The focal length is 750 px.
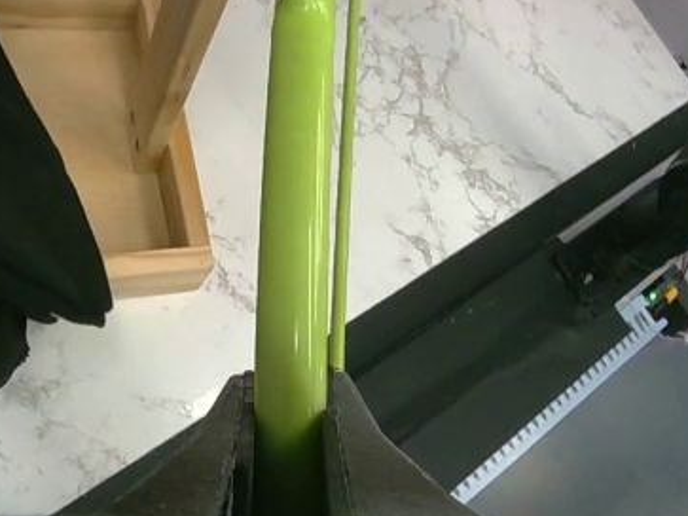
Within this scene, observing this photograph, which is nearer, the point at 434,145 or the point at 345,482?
the point at 345,482

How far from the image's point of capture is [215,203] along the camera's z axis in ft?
1.902

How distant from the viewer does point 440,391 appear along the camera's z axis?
1.963ft

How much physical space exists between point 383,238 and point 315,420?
521 millimetres

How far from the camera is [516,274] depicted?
0.674 m

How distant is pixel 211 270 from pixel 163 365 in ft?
0.252

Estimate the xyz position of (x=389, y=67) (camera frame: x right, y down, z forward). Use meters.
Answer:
(0.041, -0.175, 0.700)

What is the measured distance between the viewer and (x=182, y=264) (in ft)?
1.632

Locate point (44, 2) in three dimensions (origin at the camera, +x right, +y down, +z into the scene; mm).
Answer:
(-220, -187, 542)

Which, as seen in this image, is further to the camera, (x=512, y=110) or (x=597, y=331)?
(x=512, y=110)

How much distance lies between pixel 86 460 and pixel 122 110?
26.3 centimetres

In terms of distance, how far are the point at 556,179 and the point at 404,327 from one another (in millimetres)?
239

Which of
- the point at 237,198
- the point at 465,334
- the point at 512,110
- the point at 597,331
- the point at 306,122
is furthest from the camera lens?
the point at 512,110

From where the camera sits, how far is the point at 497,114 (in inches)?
28.93

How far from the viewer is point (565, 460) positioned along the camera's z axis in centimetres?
62.4

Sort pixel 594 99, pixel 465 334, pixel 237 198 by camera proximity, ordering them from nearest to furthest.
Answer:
pixel 237 198 → pixel 465 334 → pixel 594 99

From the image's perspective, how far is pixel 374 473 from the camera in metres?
0.092

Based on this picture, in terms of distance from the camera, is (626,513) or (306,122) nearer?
(306,122)

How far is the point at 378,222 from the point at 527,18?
12.63 inches

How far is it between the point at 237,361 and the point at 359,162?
0.695 feet

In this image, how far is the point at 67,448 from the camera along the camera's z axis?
0.474 meters

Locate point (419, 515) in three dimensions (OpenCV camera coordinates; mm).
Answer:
(8, 28, 79)

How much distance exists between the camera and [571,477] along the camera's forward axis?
2.034ft
